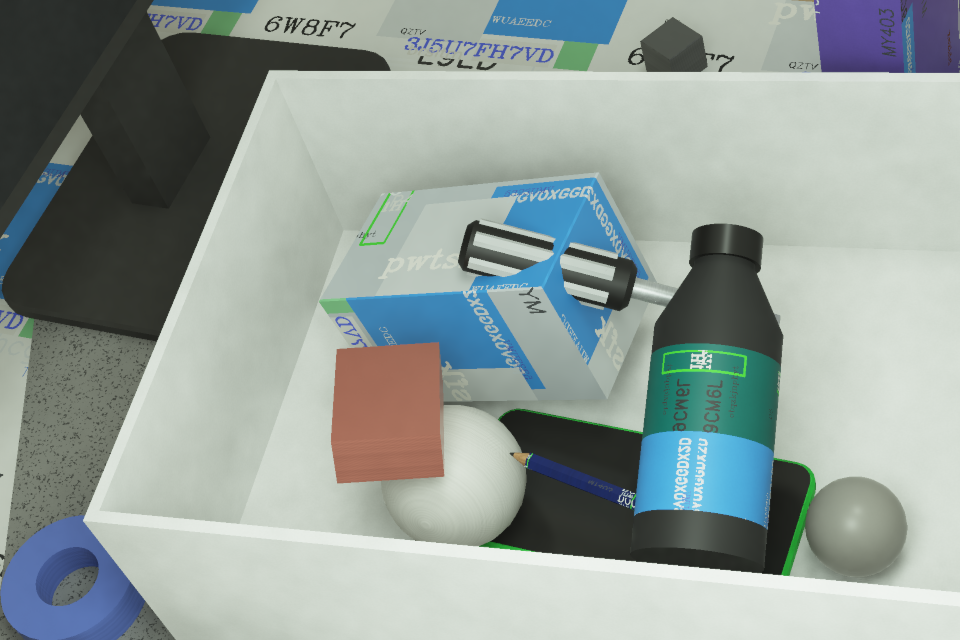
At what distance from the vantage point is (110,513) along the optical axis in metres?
0.72

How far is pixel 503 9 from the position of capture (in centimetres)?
103.9

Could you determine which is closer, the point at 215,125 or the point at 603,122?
the point at 603,122

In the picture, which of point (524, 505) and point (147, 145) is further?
point (147, 145)

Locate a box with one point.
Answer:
[490,314]

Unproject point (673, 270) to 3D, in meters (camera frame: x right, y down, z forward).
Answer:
(0.098, -0.025, 0.883)

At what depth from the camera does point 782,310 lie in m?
0.85

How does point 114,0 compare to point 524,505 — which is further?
point 114,0

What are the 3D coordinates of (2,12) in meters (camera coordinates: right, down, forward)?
(-0.223, -0.144, 0.815)

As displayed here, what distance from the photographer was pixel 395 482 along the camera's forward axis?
76.5cm

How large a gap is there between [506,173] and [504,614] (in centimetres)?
26.3

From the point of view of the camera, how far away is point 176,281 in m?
0.95

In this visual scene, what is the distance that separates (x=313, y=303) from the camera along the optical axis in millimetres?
919

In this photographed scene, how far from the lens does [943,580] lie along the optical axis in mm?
746

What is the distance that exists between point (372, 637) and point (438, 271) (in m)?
0.17

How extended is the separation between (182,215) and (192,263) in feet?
0.61

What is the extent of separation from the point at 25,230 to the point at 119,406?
160mm

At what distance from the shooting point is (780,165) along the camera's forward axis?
829mm
